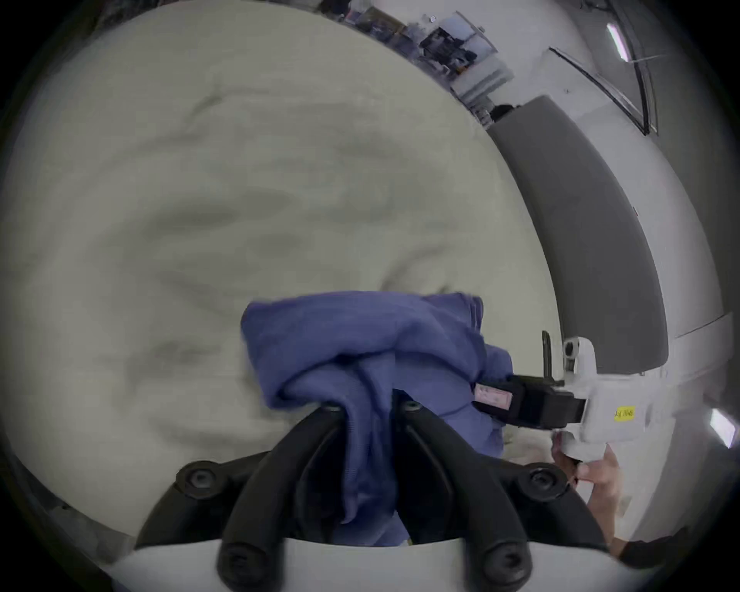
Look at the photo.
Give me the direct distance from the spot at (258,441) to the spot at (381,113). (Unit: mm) 428 mm
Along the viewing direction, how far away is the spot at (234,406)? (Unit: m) 0.104 m
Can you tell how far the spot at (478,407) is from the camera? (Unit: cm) 19.2 cm
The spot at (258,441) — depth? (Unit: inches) 4.2 in
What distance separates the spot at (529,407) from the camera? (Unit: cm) 16.2 cm
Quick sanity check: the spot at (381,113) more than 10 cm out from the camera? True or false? true
